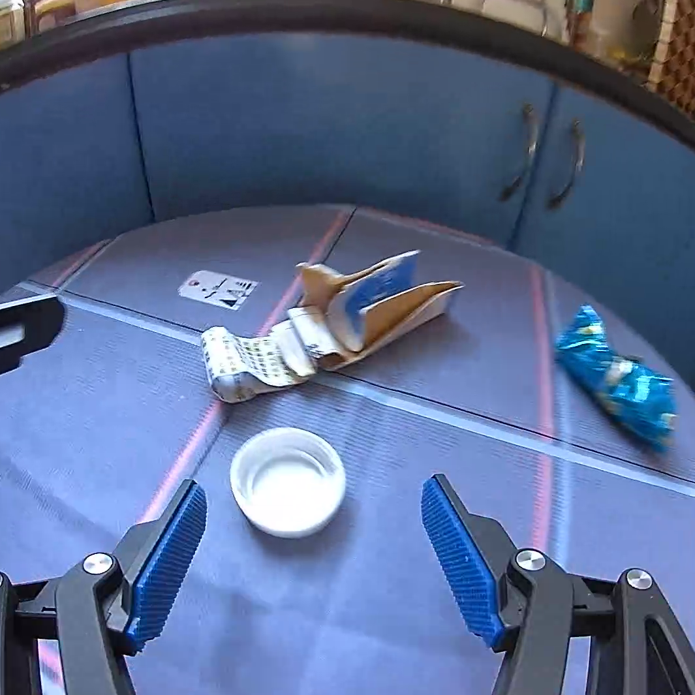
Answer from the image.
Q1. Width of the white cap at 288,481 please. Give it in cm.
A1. 4.2 centimetres

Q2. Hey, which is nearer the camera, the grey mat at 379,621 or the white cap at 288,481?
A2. the grey mat

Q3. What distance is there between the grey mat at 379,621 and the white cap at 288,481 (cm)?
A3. 6.2 centimetres

